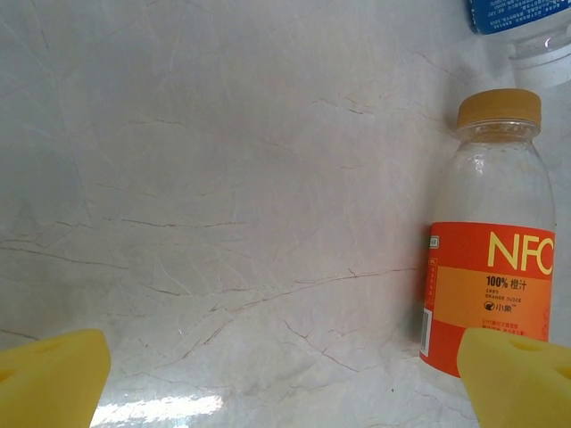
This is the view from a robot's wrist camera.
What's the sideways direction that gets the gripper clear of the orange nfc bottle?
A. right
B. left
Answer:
B
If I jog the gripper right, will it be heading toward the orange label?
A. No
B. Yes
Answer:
B
